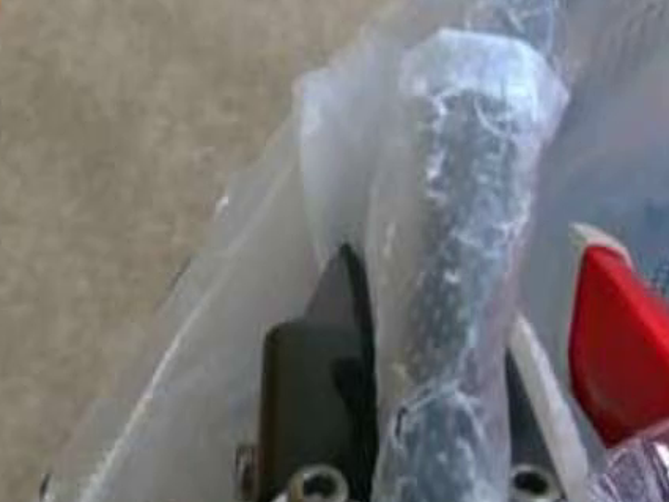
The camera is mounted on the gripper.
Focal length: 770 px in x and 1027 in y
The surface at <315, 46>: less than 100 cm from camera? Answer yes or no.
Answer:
Yes.
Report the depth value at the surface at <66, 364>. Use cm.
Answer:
45 cm.
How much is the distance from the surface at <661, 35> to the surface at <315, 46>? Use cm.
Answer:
It comes to 49 cm.
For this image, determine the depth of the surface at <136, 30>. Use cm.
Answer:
Estimated at 59 cm.
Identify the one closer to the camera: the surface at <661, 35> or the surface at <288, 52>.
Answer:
The surface at <661, 35> sits closer.
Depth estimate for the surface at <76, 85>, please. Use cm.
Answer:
55 cm, roughly.
